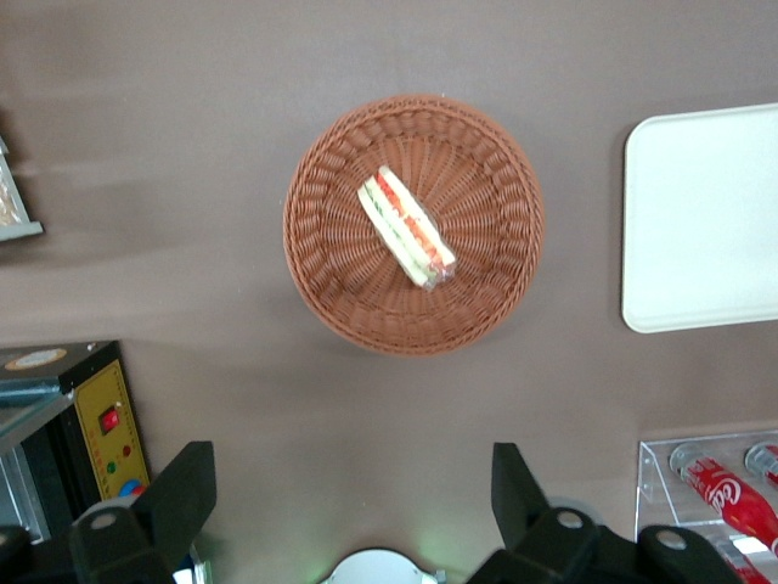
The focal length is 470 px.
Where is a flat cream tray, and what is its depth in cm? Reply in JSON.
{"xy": [705, 219], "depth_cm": 58.0}
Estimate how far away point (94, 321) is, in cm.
61.1
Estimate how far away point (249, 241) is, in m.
0.586
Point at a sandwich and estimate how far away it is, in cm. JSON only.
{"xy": [407, 228], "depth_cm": 49.0}
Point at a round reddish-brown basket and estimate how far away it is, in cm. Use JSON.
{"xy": [328, 268], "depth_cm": 58.1}
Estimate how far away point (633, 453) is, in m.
0.667
